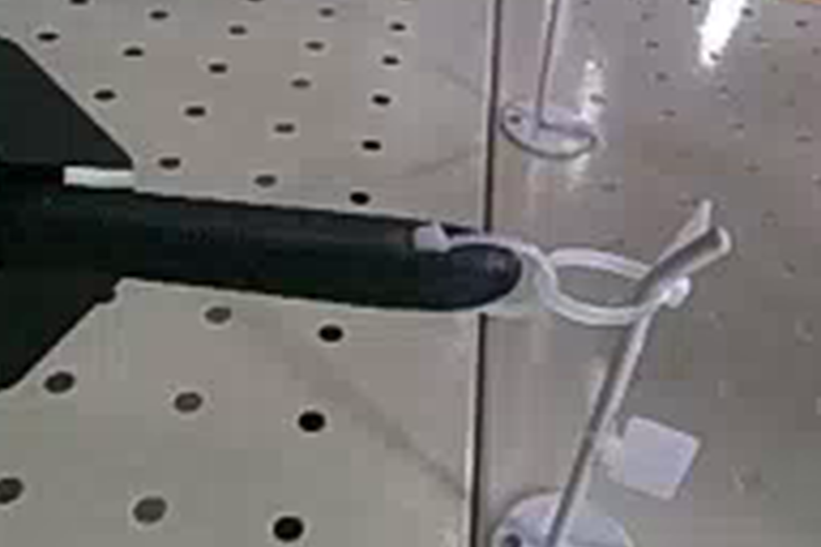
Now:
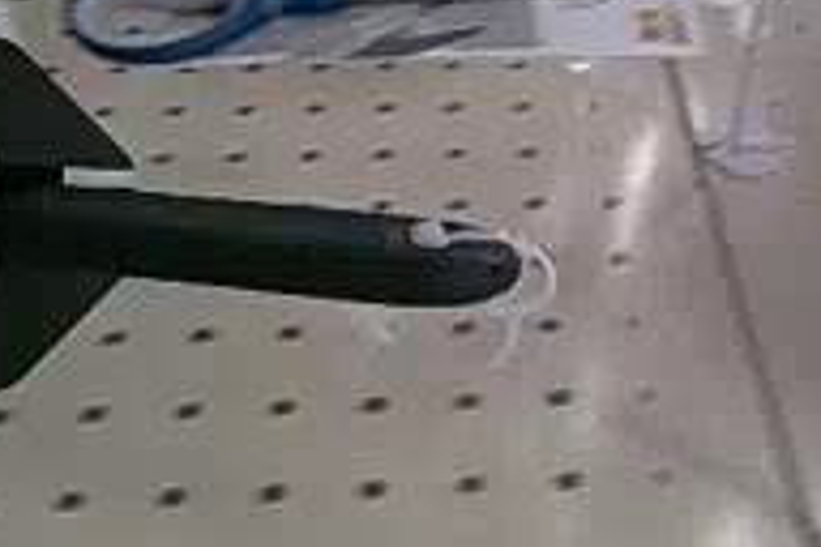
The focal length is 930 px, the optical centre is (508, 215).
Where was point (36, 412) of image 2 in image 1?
out of view
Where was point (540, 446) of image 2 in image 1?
[174, 360]
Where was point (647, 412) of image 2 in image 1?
[324, 352]
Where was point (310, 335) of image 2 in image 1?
out of view
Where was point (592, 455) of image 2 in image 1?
[235, 381]
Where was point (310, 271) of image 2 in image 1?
on the gripper
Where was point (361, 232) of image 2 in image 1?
on the gripper
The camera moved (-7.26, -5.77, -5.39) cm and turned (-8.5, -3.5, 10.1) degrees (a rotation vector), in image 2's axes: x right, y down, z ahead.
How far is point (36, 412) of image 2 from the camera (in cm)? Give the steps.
In image 1: out of view, so can't triangulate
Estimated depth ≈ 28.5 cm
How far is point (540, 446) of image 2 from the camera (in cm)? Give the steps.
In image 1: (174, 360)
Lens distortion: small
With the camera's turn undone = (174, 360) rotated by (8.5, 3.5, -10.1) degrees = (259, 269)
Parallax in x = 259 - 540 = -281 px
Pixels from centre = 259 - 508 = -249 px
Depth = (focal length · move right - pixels from centre · move ahead) / parallax = (930 · (-7.26) - (-249) · (-5.39)) / (-281) = (-6751.8 - 1342.11) / (-281) = -8093.91 / (-281) = 28.8 cm
